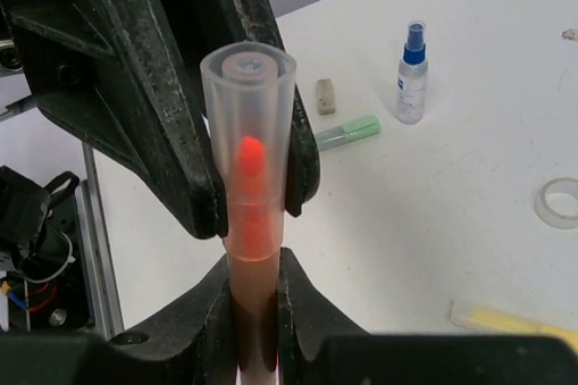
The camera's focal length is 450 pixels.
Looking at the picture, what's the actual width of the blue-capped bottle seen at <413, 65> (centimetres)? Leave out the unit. 3.2
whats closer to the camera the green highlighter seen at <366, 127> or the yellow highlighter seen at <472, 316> yellow highlighter
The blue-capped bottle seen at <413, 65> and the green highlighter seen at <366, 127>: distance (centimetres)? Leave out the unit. 9.3
